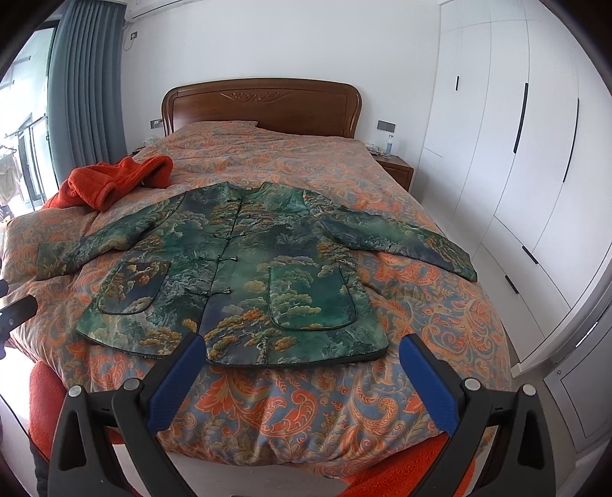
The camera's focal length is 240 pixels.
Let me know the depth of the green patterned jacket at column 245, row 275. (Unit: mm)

400

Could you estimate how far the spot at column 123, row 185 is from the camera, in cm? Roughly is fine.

71

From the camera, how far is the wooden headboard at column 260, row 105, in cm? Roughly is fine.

168

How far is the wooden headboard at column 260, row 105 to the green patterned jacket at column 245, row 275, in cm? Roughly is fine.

189

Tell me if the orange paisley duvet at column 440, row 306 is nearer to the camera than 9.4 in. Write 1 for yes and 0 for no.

0

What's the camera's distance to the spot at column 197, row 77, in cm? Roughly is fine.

152

